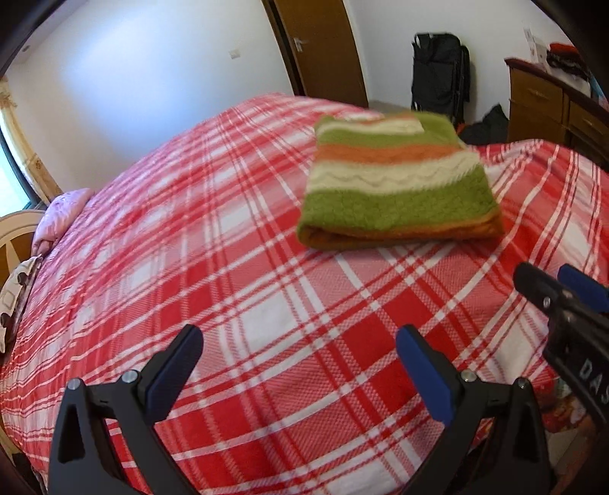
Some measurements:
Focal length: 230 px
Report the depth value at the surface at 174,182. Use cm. It's 45.9 cm away.
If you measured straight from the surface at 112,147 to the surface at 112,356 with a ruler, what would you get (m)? roughly 2.226 m
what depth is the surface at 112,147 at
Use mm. The camera is 1425 mm from the surface at 112,147.
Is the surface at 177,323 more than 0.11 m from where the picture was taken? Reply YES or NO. YES
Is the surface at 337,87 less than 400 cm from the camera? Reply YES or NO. YES
